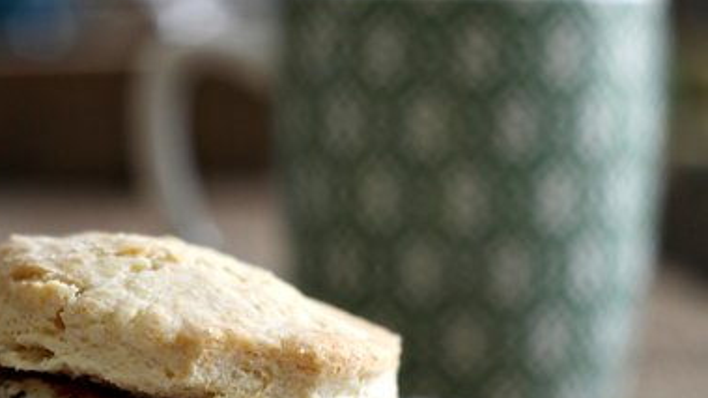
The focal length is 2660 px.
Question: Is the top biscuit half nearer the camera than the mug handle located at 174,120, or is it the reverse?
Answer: The top biscuit half, by the look of it.

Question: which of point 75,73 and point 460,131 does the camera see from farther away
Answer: That would be point 75,73.

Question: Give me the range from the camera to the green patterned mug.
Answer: Roughly 60.8 cm.

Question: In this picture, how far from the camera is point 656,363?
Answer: That's 69.4 cm.

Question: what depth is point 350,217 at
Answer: Close to 62.2 cm.

